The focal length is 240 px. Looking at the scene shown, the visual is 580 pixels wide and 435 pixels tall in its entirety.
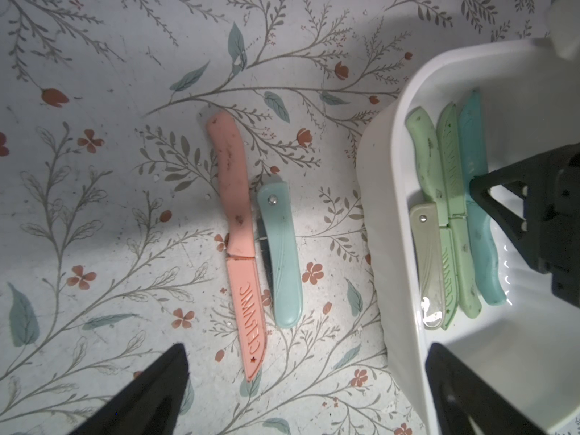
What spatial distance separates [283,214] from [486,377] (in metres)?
0.23

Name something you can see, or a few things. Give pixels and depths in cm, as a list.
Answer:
- pink knife [234, 195]: 15.7 cm
- desk [71, 189]: 14.9 cm
- folded teal knife [282, 256]: 16.7 cm

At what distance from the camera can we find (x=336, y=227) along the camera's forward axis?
0.18 meters

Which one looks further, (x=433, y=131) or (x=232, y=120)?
(x=433, y=131)

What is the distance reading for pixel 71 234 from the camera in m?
0.15

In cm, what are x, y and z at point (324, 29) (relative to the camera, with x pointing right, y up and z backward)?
(2.5, 12.3, -16.9)

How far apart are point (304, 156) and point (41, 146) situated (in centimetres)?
15.1

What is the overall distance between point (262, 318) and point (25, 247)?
0.466 ft

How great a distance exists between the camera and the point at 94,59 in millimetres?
145

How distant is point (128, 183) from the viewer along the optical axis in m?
0.15

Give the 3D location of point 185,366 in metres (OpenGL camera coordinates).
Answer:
(-0.040, -0.054, -0.097)

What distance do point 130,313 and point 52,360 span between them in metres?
0.05

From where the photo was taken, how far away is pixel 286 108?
16.8 centimetres

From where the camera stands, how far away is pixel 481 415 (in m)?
0.06

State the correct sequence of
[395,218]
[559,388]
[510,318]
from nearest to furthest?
1. [395,218]
2. [559,388]
3. [510,318]

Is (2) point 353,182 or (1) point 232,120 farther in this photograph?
(2) point 353,182

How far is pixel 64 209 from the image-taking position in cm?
14.9

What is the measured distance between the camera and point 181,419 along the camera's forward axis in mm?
172
